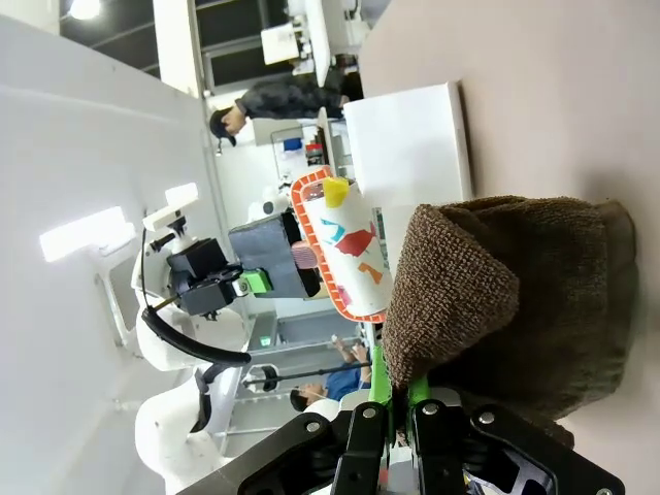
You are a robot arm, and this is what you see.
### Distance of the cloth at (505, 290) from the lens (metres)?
By my estimate, the cloth at (505, 290) is 0.104 metres from the camera.

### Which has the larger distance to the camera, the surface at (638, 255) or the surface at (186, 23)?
In terms of distance to the camera, between the surface at (638, 255) and the surface at (186, 23) the larger belongs to the surface at (186, 23).

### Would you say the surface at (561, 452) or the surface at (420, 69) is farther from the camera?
Of the surface at (561, 452) and the surface at (420, 69), the more remote from the camera is the surface at (420, 69).

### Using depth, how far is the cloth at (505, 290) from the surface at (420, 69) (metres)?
The cloth at (505, 290) and the surface at (420, 69) are 0.339 metres apart.

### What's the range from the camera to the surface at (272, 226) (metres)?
Seen from the camera, the surface at (272, 226) lies at a depth of 0.323 metres.

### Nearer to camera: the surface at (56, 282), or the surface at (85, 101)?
Checking the surface at (56, 282) against the surface at (85, 101), the one with less depth is the surface at (56, 282).

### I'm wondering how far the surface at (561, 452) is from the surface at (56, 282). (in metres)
Measured point to point, the surface at (56, 282) and the surface at (561, 452) are 2.438 metres apart.

